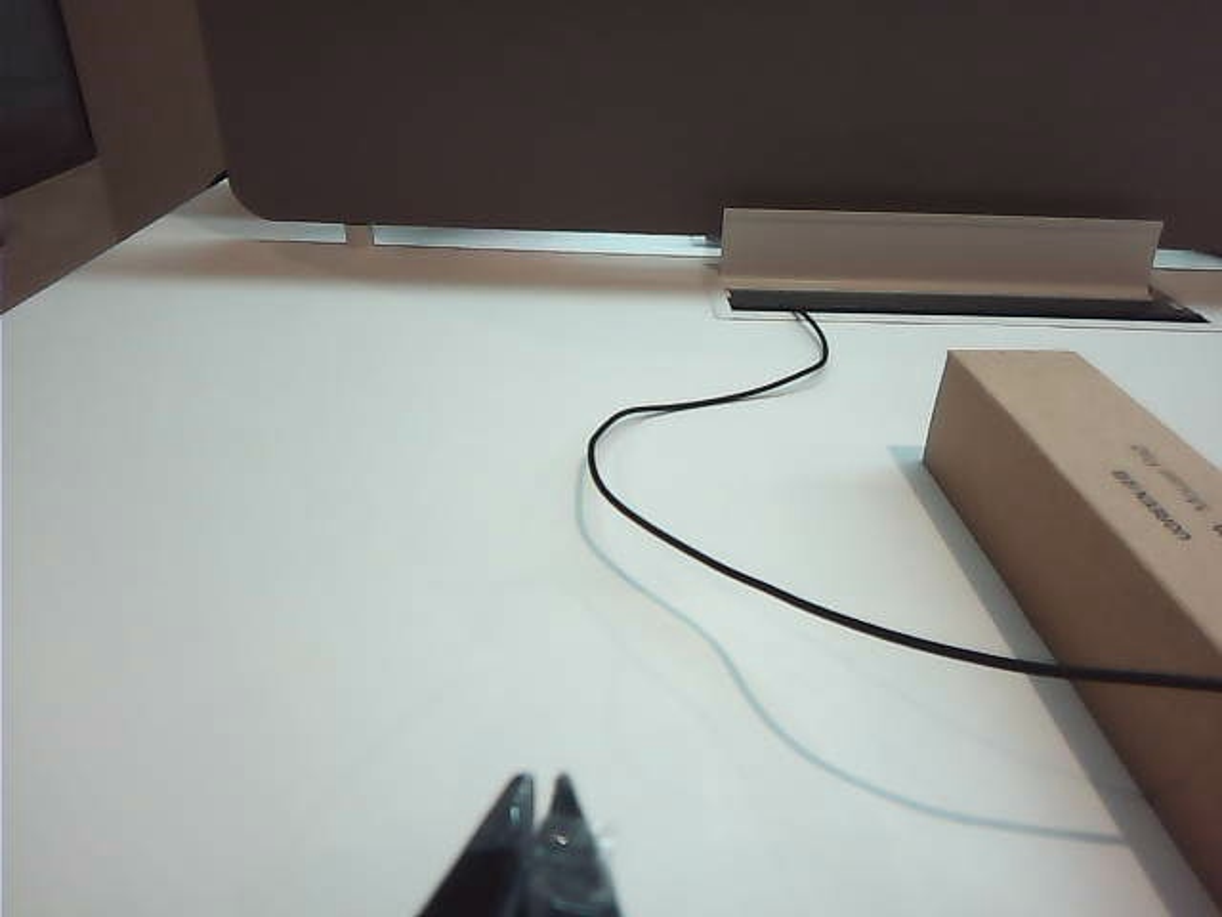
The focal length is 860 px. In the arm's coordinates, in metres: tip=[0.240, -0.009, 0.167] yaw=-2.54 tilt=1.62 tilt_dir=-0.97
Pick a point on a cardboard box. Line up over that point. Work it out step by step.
Cardboard box: at (1093, 507)
Spot straight below the gripper: below the image
Error right in the image ≈ 0.177 m
Error up in the image ≈ 0.210 m
Image right, in the arm's axes = (cos(yaw), sin(yaw)) = (cos(-2.54), sin(-2.54)) = (-0.824, -0.566)
Image up, in the arm's axes = (-sin(yaw), cos(yaw)) = (0.566, -0.824)
Move = error right × image right + error up × image up = 0.177 × (-0.824, -0.566) + 0.210 × (0.566, -0.824) = (-0.027, -0.273) m
Goal = tip + move = (0.240, -0.009) + (-0.027, -0.273) = (0.213, -0.282) m
Distance to move = √((-0.027)² + (-0.273)²) = 0.274 m
Lined up before moving (within 0.02 m)? 0.274 ≥ 0.02, so no
